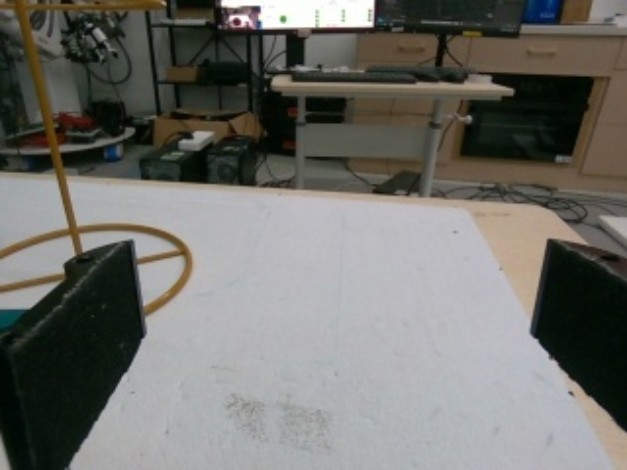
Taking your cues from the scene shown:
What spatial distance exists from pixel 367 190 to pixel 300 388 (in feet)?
7.611

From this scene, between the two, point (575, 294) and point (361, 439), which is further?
point (361, 439)

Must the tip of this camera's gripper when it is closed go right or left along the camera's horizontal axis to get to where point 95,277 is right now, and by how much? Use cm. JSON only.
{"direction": "left", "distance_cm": 4.1}

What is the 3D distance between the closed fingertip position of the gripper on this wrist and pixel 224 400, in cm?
13.9

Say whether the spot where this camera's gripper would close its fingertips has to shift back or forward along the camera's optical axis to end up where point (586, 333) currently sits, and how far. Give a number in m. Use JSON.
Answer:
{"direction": "back", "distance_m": 0.028}

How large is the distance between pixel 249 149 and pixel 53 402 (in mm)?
1972

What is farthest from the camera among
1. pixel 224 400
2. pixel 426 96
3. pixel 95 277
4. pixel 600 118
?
pixel 600 118

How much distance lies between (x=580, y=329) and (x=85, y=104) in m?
3.772

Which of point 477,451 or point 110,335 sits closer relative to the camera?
point 110,335

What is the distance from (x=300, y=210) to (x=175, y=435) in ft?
0.936

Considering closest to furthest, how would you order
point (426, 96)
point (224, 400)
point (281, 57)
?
point (224, 400) < point (426, 96) < point (281, 57)

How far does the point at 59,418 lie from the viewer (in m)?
0.061

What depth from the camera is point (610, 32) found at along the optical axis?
226.3 centimetres

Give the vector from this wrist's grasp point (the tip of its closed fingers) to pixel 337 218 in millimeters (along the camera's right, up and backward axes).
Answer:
(21, 23, -318)

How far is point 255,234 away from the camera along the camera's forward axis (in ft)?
1.293

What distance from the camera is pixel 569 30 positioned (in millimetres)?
2278

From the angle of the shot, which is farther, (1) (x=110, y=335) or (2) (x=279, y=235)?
(2) (x=279, y=235)

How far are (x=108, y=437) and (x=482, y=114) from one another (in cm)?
276.9

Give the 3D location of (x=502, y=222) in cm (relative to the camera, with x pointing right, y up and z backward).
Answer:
(19.8, 1.3, -45.8)

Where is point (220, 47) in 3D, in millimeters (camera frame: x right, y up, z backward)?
(-722, 1449, -3251)

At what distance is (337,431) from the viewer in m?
0.202

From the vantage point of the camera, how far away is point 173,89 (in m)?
3.334

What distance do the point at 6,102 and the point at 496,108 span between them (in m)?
3.023

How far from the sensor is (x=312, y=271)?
33.7cm

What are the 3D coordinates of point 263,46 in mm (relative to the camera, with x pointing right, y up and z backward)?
(-373, 1402, -3133)

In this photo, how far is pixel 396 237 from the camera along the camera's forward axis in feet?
1.292

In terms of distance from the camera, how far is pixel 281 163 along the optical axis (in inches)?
113.33
